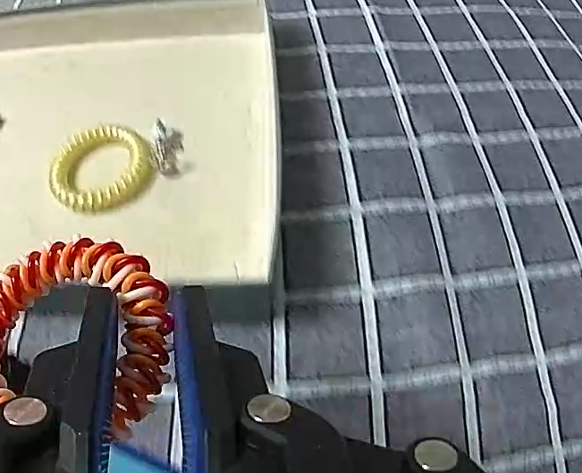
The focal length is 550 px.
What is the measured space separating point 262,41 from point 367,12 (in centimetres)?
8.5

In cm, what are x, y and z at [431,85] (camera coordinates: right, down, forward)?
(9.0, -8.9, 32.5)

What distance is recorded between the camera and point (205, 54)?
33.8 cm

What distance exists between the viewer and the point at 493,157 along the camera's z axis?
29.1 centimetres

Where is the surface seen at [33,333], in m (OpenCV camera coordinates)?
(-0.113, 0.046, 0.227)

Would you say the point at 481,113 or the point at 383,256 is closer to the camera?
the point at 383,256

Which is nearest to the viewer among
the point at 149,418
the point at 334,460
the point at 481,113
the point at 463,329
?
the point at 334,460

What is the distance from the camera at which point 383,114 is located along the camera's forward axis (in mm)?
309

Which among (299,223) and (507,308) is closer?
(507,308)

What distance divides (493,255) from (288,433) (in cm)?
20.8

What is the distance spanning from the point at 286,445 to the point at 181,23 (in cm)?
32.4

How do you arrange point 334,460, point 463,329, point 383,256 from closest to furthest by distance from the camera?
point 334,460
point 463,329
point 383,256

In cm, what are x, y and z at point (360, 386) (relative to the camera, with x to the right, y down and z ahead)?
(3.1, 6.1, 22.1)

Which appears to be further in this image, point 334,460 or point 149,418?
point 149,418

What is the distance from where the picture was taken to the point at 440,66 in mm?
335

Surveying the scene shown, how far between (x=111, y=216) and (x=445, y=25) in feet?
0.87

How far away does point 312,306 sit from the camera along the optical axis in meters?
0.24

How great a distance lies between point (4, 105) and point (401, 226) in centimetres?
25.2

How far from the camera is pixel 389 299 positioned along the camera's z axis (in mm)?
243

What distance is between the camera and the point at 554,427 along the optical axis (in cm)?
20.9

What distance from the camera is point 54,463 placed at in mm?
65

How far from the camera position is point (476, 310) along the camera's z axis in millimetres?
241

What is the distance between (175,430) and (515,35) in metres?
0.34
